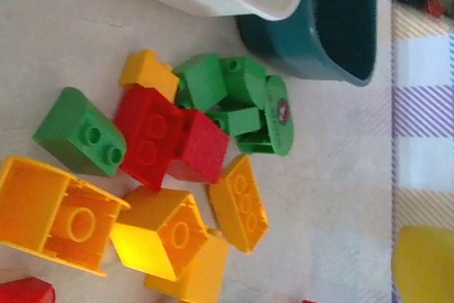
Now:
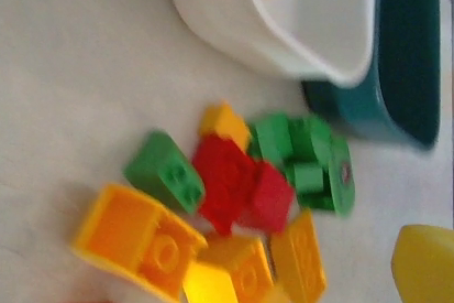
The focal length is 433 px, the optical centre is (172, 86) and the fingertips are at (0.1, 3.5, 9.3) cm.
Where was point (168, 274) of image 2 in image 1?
[84, 244]
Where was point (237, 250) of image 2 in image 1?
[165, 207]
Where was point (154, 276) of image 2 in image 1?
[67, 249]
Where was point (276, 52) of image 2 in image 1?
out of view
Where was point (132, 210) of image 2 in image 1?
[37, 184]
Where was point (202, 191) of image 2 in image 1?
[123, 149]
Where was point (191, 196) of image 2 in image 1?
[110, 157]
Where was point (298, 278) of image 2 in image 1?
[238, 221]
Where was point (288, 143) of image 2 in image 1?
[221, 86]
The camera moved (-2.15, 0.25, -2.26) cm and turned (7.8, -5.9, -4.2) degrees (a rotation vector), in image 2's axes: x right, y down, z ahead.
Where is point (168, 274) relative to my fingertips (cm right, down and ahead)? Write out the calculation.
In image 1: (84, 244)
Lens distortion: small
With the camera's turn undone = (84, 244) rotated by (-7.8, 5.9, 4.2) degrees = (112, 305)
Disparity in x = 112 - 168 = -56 px
Pixels from centre = 112 - 172 = -60 px
Depth = (focal length * move right - pixels from centre * move ahead) / disparity = (433 * (-2.15) - (-60) * (-2.26)) / (-56) = (-930.95 - 135.6) / (-56) = -1066.55 / (-56) = 19.0 cm
Right of the camera = (x - centre x) * depth / focal length = (168 - 172) * 19.0 / 433 = -0.2 cm
Down from the camera = (y - centre y) * depth / focal length = (274 - 86) * 19.0 / 433 = 8.2 cm
From the fingertips = (right, down, depth) - fingertips = (-0.2, 8.2, 19.0) - (0.1, 3.5, 9.3) = (-0.3, 4.7, 9.7) cm
Is that point where the fingertips would close? no
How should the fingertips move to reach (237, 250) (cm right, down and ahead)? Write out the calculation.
In image 1: (165, 207)
Lens distortion: small
With the camera's turn undone = (165, 207) rotated by (-7.8, 5.9, 4.2) degrees = (199, 275)
Disparity in x = 199 - 237 = -38 px
Pixels from centre = 199 - 172 = 27 px
Depth = (focal length * move right - pixels from centre * move ahead) / disparity = (433 * (-2.15) - 27 * (-2.26)) / (-38) = (-930.95 - (-61.02)) / (-38) = -869.93 / (-38) = 22.9 cm
Right of the camera = (x - centre x) * depth / focal length = (237 - 172) * 22.9 / 433 = 3.4 cm
Down from the camera = (y - centre y) * depth / focal length = (250 - 86) * 22.9 / 433 = 8.7 cm
From the fingertips = (right, down, depth) - fingertips = (3.4, 8.7, 22.9) - (0.1, 3.5, 9.3) = (3.3, 5.2, 13.6) cm
Is that point where the fingertips would close? no
